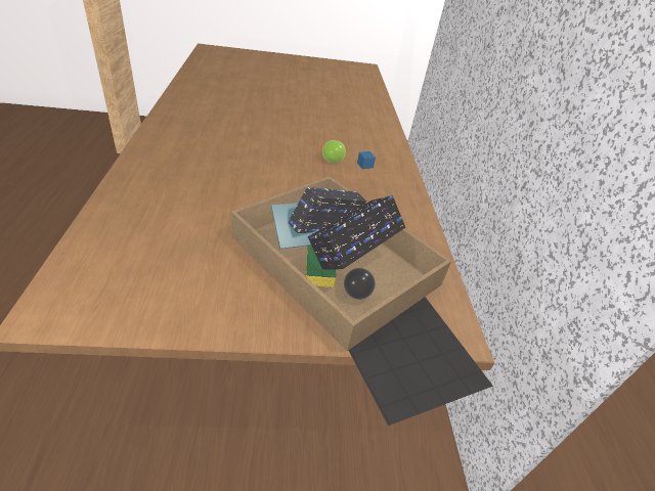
how far away is point (470, 376) from the camera in this shot
Give it in metres. Round it. Answer: The depth of point (470, 376) is 0.78 meters.
Point (297, 183) — depth (metres)? Round it. Answer: Seen from the camera, point (297, 183) lies at a depth of 1.21 meters.
Depth-wise, which is further back, point (411, 439) or the box located at (356, 233)? Answer: Depth comparison of point (411, 439) and the box located at (356, 233): the farther is point (411, 439).
Who's farther from the camera here, point (583, 16) or the ball located at (359, 283)? Answer: Measured from the camera, the farther of point (583, 16) and the ball located at (359, 283) is point (583, 16).
